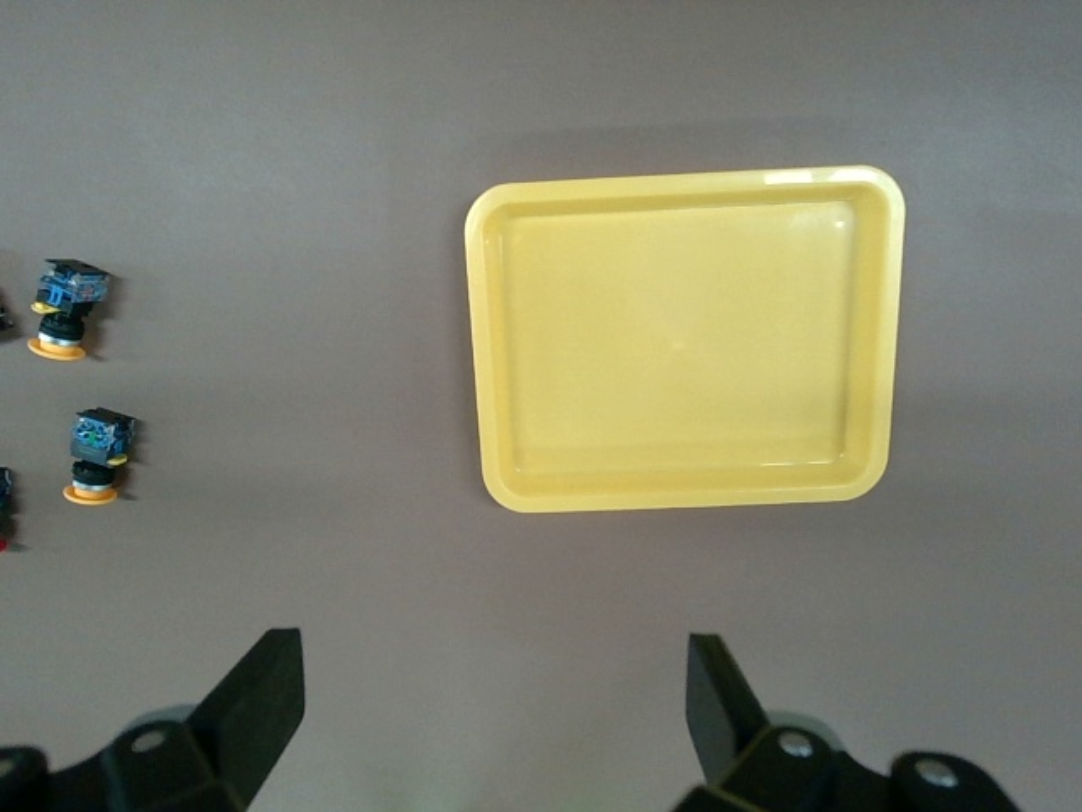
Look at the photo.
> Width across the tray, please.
13.0 inches
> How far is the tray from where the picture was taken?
21.2 inches
